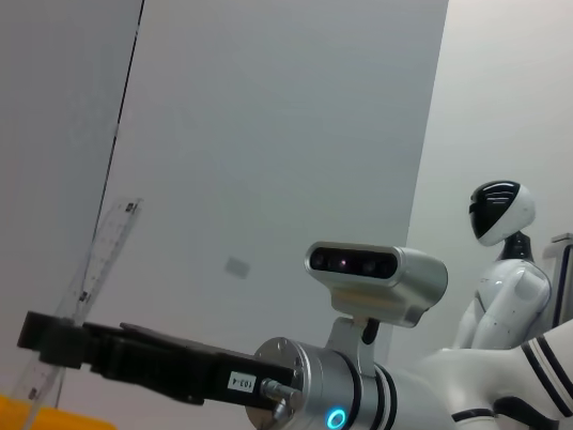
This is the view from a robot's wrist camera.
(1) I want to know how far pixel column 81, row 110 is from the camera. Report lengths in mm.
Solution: 768 mm
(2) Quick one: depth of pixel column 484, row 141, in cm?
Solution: 271.9 cm
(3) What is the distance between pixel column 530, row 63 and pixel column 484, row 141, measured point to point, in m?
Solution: 0.380 m
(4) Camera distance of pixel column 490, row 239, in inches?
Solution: 80.3 in
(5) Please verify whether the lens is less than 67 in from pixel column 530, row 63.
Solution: nope
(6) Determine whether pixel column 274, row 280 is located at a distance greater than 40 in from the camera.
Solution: nope
